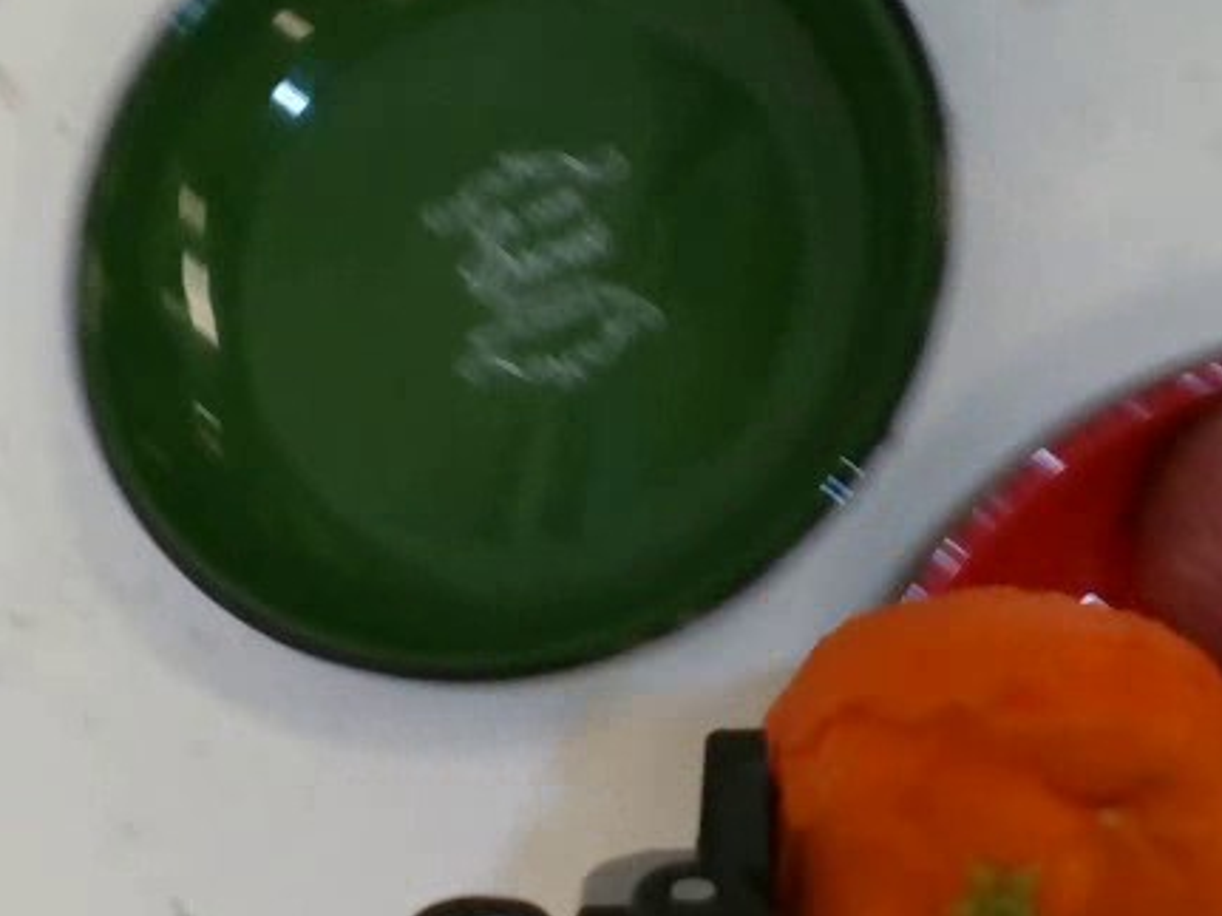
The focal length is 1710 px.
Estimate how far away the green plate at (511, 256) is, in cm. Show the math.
Physical size: about 21.9 cm
Opposite edges: (83, 255), (942, 255)
Size in the image = 942 - 83 = 859 px
Distance = focal length * physical size / size in the image = 1710 * 21.9 / 859 = 43.6 cm
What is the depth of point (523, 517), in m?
0.436
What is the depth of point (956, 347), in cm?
42.5
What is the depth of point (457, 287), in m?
0.451
